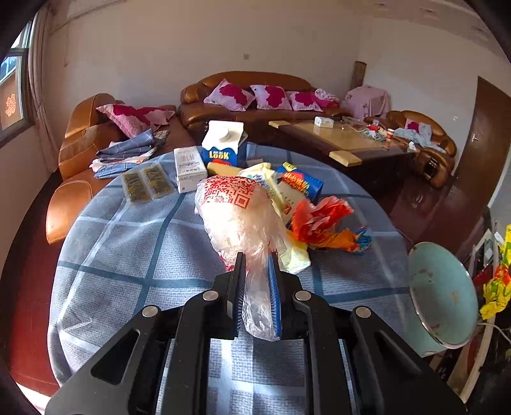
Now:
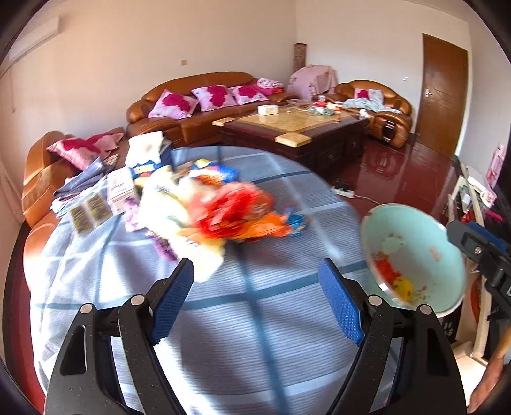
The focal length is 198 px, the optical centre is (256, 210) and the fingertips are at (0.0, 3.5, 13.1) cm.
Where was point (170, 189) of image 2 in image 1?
[270, 187]
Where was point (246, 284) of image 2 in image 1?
[318, 288]
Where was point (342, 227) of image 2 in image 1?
[397, 254]
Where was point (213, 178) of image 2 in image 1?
[300, 184]
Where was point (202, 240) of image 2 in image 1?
[293, 241]
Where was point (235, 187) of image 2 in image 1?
[335, 200]
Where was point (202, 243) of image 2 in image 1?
[294, 244]
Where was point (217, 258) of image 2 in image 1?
[304, 260]
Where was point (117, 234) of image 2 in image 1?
[180, 213]
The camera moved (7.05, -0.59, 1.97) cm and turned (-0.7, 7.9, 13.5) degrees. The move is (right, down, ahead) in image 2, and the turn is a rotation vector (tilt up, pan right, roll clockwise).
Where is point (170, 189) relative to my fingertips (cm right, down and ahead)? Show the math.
Same point in image 1: (270, 187)
Lens distortion: too large to triangulate
Estimated depth ≈ 19.8 cm
Right of the camera ≈ -9.2 cm
Down from the camera ≈ -2.2 cm
From the fingertips = (right, down, depth) - fingertips = (-9.2, -2.2, 19.8) - (0.0, 3.5, 13.1) = (-9.2, -5.7, 6.7) cm
Between the fingers? no
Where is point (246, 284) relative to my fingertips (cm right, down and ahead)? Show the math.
Same point in image 1: (318, 288)
Lens distortion: too large to triangulate
Estimated depth ≈ 19.6 cm
Right of the camera ≈ -1.0 cm
Down from the camera ≈ 7.8 cm
From the fingertips = (right, down, depth) - fingertips = (-1.0, 7.8, 19.6) - (0.0, 3.5, 13.1) = (-1.0, 4.3, 6.5) cm
Between the fingers? no
